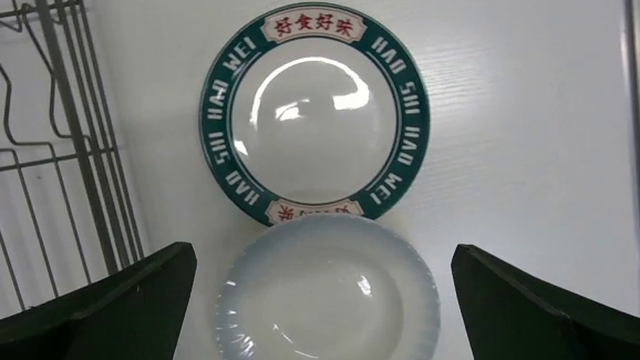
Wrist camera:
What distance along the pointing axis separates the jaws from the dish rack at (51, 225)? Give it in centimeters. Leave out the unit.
13.3

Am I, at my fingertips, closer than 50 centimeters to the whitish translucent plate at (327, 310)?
Yes

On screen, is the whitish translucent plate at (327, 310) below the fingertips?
Yes

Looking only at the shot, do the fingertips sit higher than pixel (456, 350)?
Yes

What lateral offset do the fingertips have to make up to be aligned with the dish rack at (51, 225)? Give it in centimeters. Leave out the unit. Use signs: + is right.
-22.5

